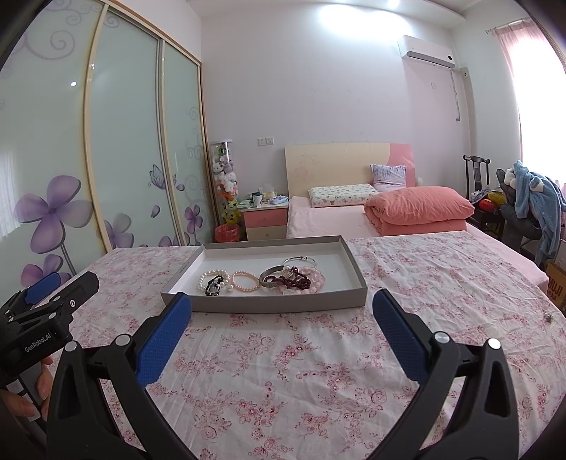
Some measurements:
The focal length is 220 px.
Of the spot at pixel (x=242, y=378) and the spot at pixel (x=181, y=160), the lower depth value goes to the spot at pixel (x=242, y=378).
The spot at pixel (x=295, y=133) is at a depth of 2.20 metres.
The spot at pixel (x=194, y=137) is at a depth of 1.99 metres.
The camera depth at the spot at pixel (x=213, y=266) is 0.45 metres.
From the look of it, the spot at pixel (x=338, y=103) is 2.04 metres from the camera.
The distance separating the spot at pixel (x=213, y=266) and the spot at pixel (x=295, y=133) is roughly 2.09 metres.
The spot at pixel (x=269, y=81) is at a depth of 2.01 metres.
